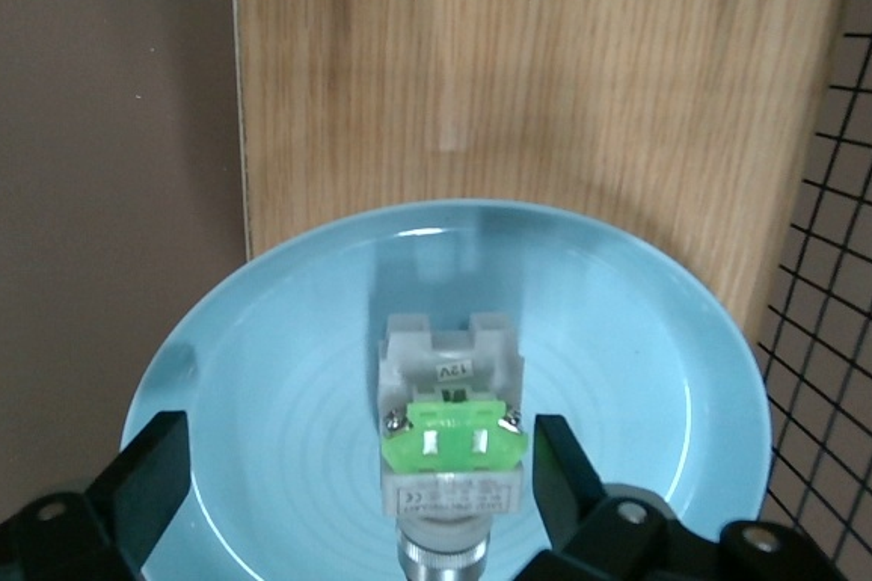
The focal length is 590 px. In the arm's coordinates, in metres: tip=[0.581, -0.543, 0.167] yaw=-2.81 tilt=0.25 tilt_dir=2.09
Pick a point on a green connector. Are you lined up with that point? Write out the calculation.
Green connector: pixel (453, 438)
Going straight down, the gripper lands at: (362, 413)
Offset right in the image ~ 0.024 m
Offset up in the image ~ 0.014 m (measured in the arm's xy plane; from this camera angle, the point appears below the landing spot)
Image right, in the arm's axes = (cos(yaw), sin(yaw)) = (cos(-2.81), sin(-2.81)) = (-0.946, -0.326)
Image up, in the arm's axes = (-sin(yaw), cos(yaw)) = (0.326, -0.946)
Move = offset right * image right + offset up * image up = 0.024 * (-0.946, -0.326) + 0.014 * (0.326, -0.946) = (-0.018, -0.021) m
New position = tip + move = (0.581, -0.543) + (-0.018, -0.021) = (0.563, -0.564) m
Length of the move = sqrt((-0.018)**2 + (-0.021)**2) = 0.028 m
Lined up (within 0.02 m)? 0.028 >= 0.02, so no
